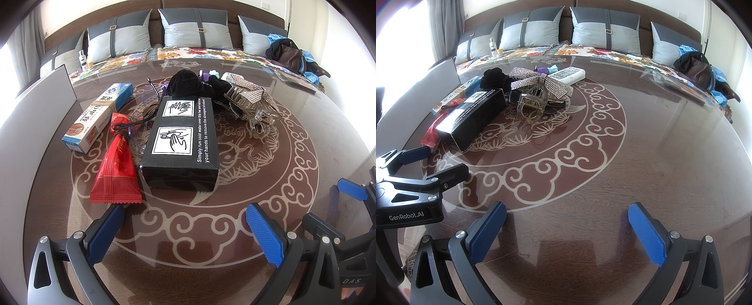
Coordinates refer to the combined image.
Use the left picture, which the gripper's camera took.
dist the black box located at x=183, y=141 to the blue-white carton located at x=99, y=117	5 inches.
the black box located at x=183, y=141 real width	2 inches.
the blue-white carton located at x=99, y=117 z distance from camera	6 inches.
